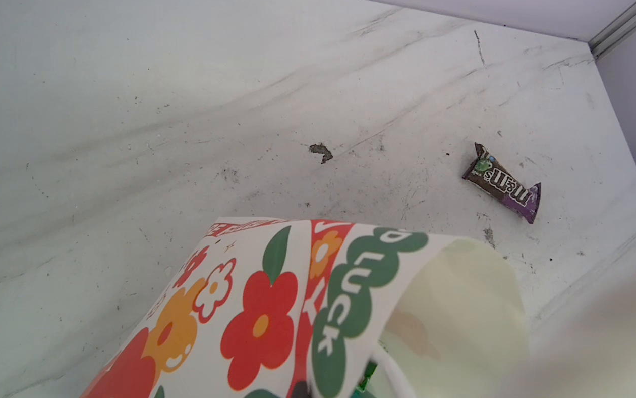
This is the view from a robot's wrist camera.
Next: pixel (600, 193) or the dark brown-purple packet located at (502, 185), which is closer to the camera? the dark brown-purple packet located at (502, 185)
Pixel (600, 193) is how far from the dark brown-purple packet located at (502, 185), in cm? 21.6 centimetres
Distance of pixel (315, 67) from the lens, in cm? 49.6 centimetres
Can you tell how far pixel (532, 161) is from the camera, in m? 0.544 metres
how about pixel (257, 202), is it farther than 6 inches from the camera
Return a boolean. true
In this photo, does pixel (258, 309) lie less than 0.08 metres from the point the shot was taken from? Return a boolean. false
